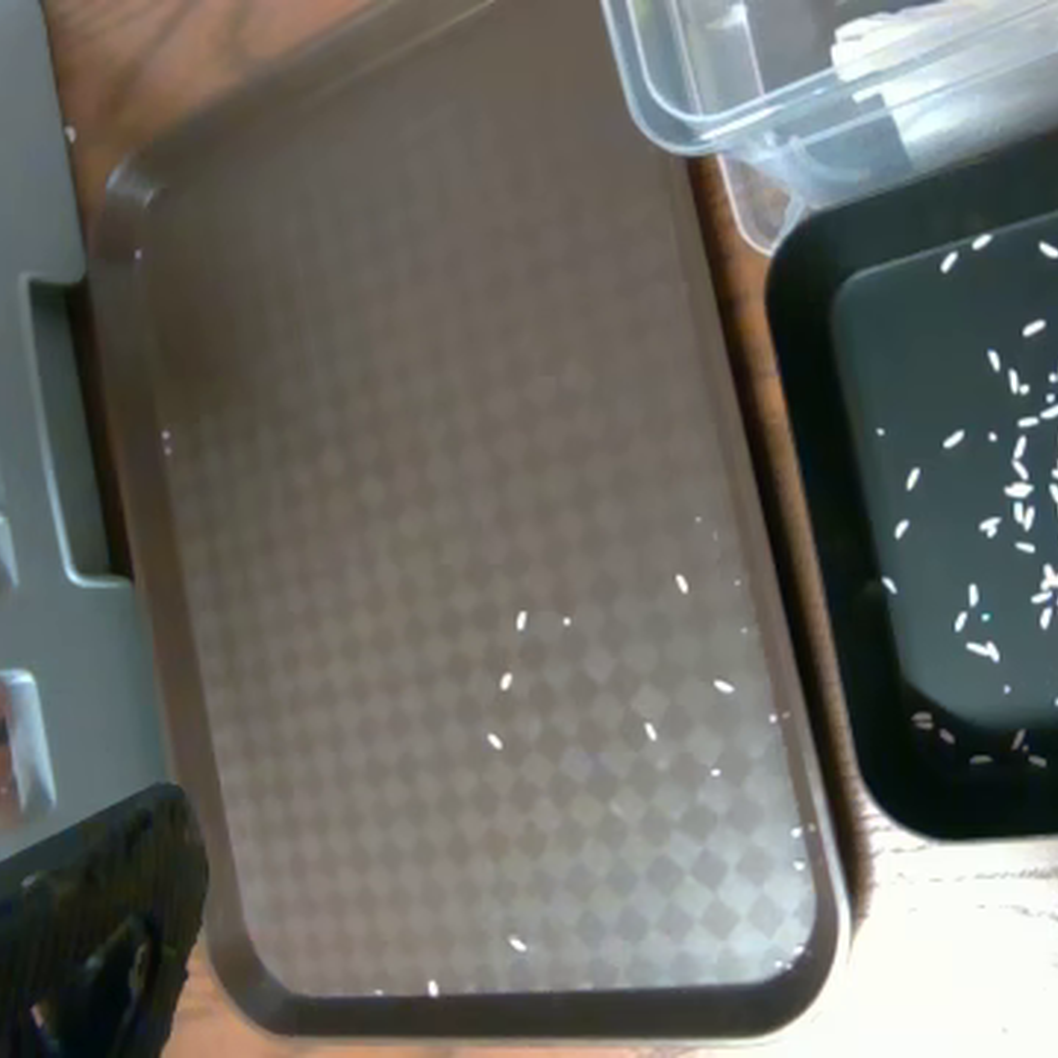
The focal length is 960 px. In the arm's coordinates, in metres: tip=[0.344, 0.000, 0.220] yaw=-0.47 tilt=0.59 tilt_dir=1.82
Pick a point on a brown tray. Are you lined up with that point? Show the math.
Brown tray: at (430, 451)
Where the gripper would land: (956, 640)
Error right in the picture ≈ -0.205 m
Error up in the picture ≈ 0.066 m
Picture right, in the arm's axes = (cos(yaw), sin(yaw)) = (cos(-0.47), sin(-0.47)) = (0.892, -0.453)
Picture up, in the arm's axes = (-sin(yaw), cos(yaw)) = (0.453, 0.892)
Move = error right × picture right + error up × picture up = -0.205 × (0.892, -0.453) + 0.066 × (0.453, 0.892) = (-0.153, 0.152) m
New position = tip + move = (0.344, 0.000) + (-0.153, 0.152) = (0.191, 0.152) m
Length of the move = √((-0.153)² + 0.152²) = 0.216 m
Lined up (within 0.02 m)? 0.216 ≥ 0.02, so no
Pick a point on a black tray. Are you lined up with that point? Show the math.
Black tray: at (889, 327)
Where the gripper would land: (956, 640)
Error right in the picture ≈ -0.022 m
Error up in the picture ≈ 0.102 m
Picture right, in the arm's axes = (cos(yaw), sin(yaw)) = (cos(-0.47), sin(-0.47)) = (0.892, -0.453)
Picture up, in the arm's axes = (-sin(yaw), cos(yaw)) = (0.453, 0.892)
Move = error right × picture right + error up × picture up = -0.022 × (0.892, -0.453) + 0.102 × (0.453, 0.892) = (0.027, 0.101) m
New position = tip + move = (0.344, 0.000) + (0.027, 0.101) = (0.371, 0.101) m
Length of the move = √(0.027² + 0.101²) = 0.105 m
Lined up (within 0.02 m)? 0.105 ≥ 0.02, so no
